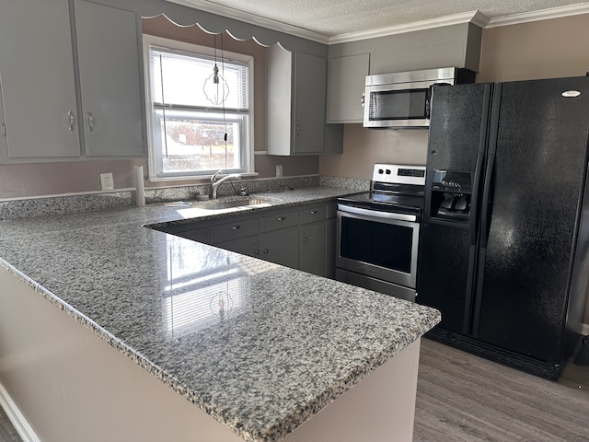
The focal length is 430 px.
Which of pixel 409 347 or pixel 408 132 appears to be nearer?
pixel 409 347

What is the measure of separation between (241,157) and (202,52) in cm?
94

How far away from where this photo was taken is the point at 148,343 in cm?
101

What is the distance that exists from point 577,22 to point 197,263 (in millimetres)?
3089

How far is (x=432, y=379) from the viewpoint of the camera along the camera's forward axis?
8.42 ft

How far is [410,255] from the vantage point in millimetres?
3299

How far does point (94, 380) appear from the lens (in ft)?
4.55

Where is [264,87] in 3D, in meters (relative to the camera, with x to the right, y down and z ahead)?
(-0.27, -1.22, 3.93)

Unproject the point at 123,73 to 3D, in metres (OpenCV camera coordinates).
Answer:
(-1.03, -0.89, 2.60)

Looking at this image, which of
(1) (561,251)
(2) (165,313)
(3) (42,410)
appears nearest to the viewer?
(2) (165,313)

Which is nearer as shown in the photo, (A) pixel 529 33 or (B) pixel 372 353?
(B) pixel 372 353

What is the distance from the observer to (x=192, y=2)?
284cm

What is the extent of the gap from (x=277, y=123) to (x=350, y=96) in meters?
0.71

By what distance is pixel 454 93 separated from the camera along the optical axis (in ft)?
9.11

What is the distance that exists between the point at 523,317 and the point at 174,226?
2.22m

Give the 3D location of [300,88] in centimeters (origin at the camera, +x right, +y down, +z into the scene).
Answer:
(5, -118, 384)

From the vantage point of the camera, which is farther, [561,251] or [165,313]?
[561,251]

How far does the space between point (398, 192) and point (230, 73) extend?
1.80 m

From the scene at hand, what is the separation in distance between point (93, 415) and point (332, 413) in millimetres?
924

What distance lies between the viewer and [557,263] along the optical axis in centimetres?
250

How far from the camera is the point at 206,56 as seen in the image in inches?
136

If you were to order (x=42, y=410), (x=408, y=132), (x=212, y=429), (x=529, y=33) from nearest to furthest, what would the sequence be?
(x=212, y=429) < (x=42, y=410) < (x=529, y=33) < (x=408, y=132)

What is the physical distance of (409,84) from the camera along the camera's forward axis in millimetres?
3391
